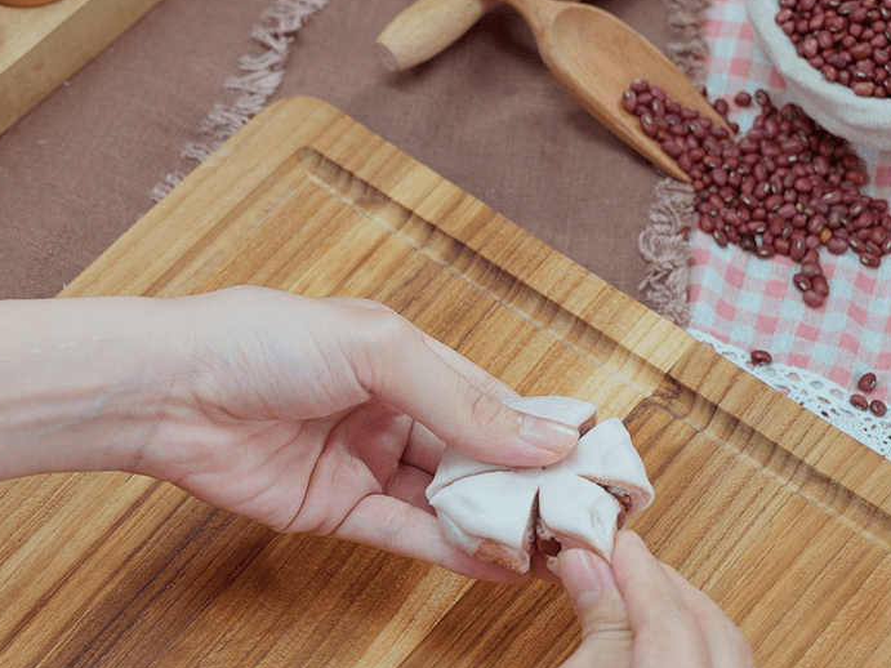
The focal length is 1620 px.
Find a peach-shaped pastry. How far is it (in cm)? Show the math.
Position in the image: (543, 494)
Opposite edges: (440, 522), (641, 463)
Size in pixels = √((641 − 440)² + (522 − 463)²) = 209 px
True size ≈ 6.3 cm
Distance from the camera = focal length × true size / size in pixels = 1620 × 6.3 / 209 = 48.8 cm
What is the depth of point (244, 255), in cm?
57.6
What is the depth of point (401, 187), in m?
0.582
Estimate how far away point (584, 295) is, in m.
0.560
